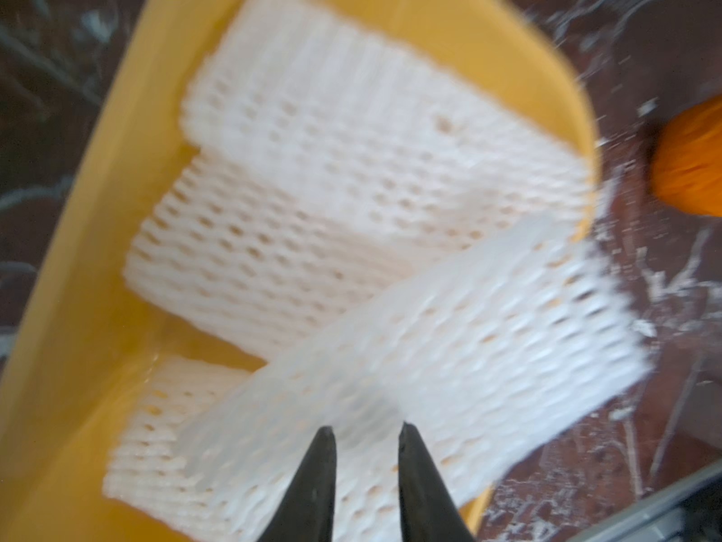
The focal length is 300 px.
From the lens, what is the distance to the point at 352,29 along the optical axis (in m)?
0.10

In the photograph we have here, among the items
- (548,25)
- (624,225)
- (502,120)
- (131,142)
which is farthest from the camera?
(624,225)

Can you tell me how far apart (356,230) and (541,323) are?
61 mm

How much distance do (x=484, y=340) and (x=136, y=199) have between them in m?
0.11

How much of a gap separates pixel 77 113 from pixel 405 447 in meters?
0.17

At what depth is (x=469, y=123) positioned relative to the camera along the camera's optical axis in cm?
10.4

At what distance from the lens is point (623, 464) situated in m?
0.25

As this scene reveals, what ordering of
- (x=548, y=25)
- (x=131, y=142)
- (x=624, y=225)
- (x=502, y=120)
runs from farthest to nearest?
(x=624, y=225)
(x=548, y=25)
(x=502, y=120)
(x=131, y=142)

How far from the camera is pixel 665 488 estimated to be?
0.889 ft

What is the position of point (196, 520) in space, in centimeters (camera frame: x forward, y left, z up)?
(10.6, 5.7, -8.1)

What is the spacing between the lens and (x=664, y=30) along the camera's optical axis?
213mm

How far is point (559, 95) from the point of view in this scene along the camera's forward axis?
11.8cm

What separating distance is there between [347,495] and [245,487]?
3.4 centimetres

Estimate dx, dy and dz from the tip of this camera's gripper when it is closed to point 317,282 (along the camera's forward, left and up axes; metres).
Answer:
(0.007, 0.016, 0.046)

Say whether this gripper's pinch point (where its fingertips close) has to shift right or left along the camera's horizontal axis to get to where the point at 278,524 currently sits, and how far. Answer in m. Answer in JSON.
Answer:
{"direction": "left", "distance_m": 0.018}

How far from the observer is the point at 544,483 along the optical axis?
0.23 metres

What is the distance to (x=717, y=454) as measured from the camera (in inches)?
11.41

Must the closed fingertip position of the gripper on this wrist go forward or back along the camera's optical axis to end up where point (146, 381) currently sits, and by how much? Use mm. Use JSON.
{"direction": "forward", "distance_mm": 29}

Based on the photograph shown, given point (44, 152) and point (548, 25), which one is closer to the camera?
point (44, 152)

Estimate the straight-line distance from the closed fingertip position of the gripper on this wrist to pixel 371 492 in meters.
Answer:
0.02

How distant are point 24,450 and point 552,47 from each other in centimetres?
29.5

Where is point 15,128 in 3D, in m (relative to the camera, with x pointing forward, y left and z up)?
(0.123, 0.138, 0.053)

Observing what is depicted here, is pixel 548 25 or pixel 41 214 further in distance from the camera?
pixel 548 25

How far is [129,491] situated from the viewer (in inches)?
4.22

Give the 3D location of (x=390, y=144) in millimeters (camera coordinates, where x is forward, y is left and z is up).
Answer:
(99, -10, 39)

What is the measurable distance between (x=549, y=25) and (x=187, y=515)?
295 millimetres

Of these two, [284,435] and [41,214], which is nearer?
[284,435]
